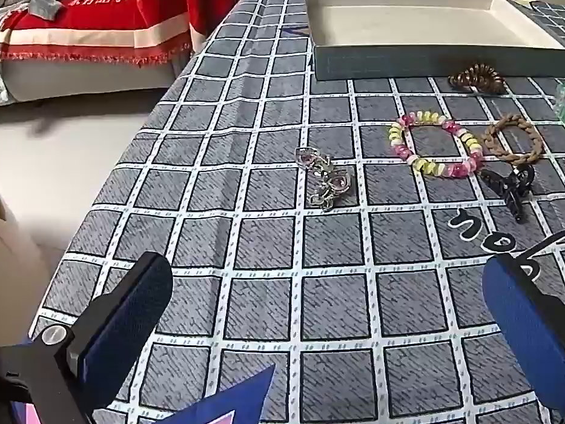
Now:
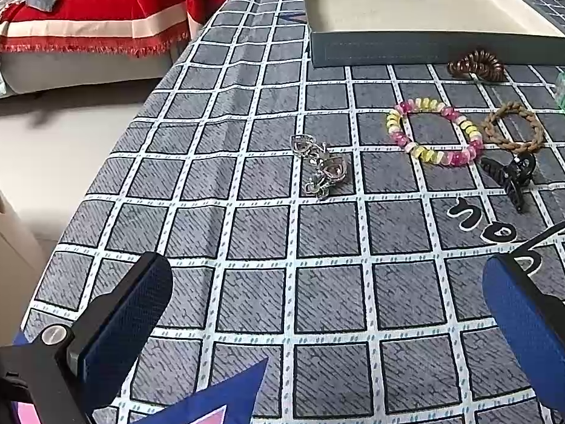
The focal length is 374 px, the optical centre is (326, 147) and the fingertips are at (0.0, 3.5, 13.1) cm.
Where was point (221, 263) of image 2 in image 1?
[228, 272]
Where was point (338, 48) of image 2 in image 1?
[340, 62]
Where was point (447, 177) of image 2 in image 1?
[448, 189]
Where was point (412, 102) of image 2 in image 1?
[414, 114]
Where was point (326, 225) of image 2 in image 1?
[330, 235]
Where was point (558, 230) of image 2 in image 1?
[556, 239]
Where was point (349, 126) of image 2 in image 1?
[352, 138]
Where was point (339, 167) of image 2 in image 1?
[343, 179]
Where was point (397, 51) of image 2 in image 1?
[399, 64]
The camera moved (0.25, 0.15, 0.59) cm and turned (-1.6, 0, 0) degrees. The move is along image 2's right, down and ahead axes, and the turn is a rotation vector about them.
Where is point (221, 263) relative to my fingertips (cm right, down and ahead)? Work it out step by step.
Same point in image 1: (228, 272)
Lens distortion: small
Corrected for the turn = (228, 272) rotated by (1.6, 0, 0) degrees = (229, 260)
Shift in x = 229 - 221 = 8 px, too small to triangulate
Depth by eye: about 19.0 cm
Right of the camera: about -5.7 cm
Down from the camera: about 6.3 cm
Offset = (right, down, depth) - fingertips = (-5.7, 6.3, 19.0) - (0.0, 3.5, 13.1) = (-5.7, 2.8, 5.9) cm
If I closed now, would that point be between the fingertips? no
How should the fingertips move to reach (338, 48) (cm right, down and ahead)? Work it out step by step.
Same point in image 1: (340, 62)
Lens distortion: small
Corrected for the turn = (340, 62) rotated by (1.6, 0, 0) degrees = (340, 51)
Shift in y = 51 - 48 = 3 px, too small to triangulate
Depth by eye: about 32.3 cm
Right of the camera: about 1.0 cm
Down from the camera: about -8.7 cm
Offset = (right, down, depth) - fingertips = (1.0, -8.7, 32.3) - (0.0, 3.5, 13.1) = (1.0, -12.2, 19.2) cm
If I closed now, would that point be between the fingertips? no
